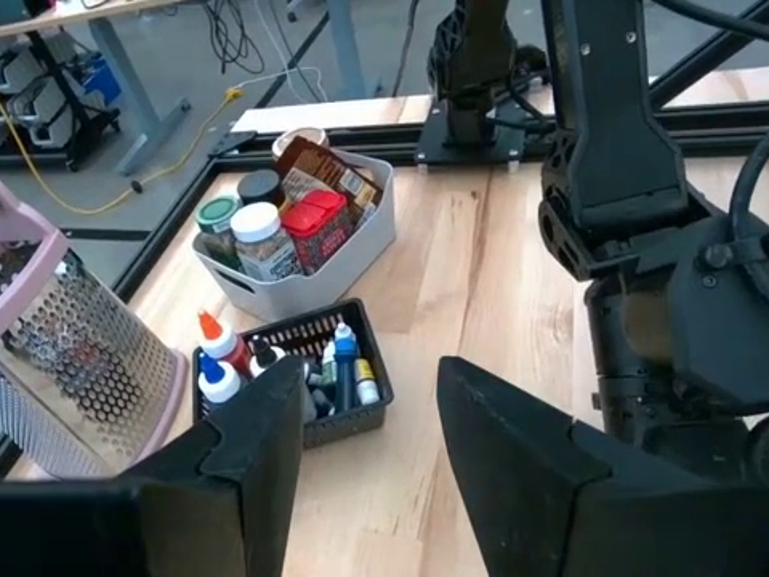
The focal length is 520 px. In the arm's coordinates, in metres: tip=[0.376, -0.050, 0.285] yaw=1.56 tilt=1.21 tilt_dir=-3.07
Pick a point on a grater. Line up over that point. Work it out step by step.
Grater: at (26, 340)
Spot straight below the gripper: below the picture
Offset right in the picture ~ -0.252 m
Offset up in the picture ~ 0.179 m
Picture right, in the arm's axes = (cos(yaw), sin(yaw)) = (cos(1.56), sin(1.56)) = (0.011, 1.000)
Picture up, in the arm's axes = (-sin(yaw), cos(yaw)) = (-1.000, 0.011)
Move = offset right * picture right + offset up * picture up = -0.252 * (0.011, 1.000) + 0.179 * (-1.000, 0.011) = (-0.182, -0.250) m
Target = tip + move = (0.376, -0.050) + (-0.182, -0.250) = (0.194, -0.300) m
Length of the move = sqrt((-0.182)**2 + (-0.250)**2) = 0.309 m
Lined up to begin with (within 0.02 m)? 0.309 >= 0.02, so no
